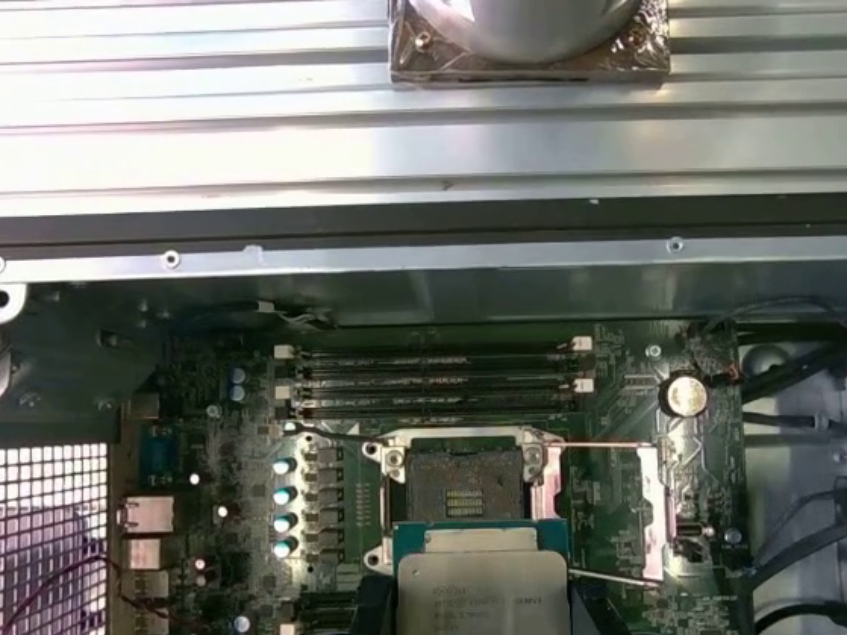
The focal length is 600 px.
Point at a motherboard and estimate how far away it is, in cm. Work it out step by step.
Position in the image: (290, 443)
Edge pixels: (129, 490), (744, 494)
Apparent size = √((744 - 129)² + (494 - 490)²) = 615 px
Actual size ≈ 30.6 cm
Depth = focal length · actual size / apparent size = 600 · 30.6 / 615 = 29.9 cm
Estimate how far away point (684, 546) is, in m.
0.30
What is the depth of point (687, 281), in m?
0.23
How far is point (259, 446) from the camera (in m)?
0.31
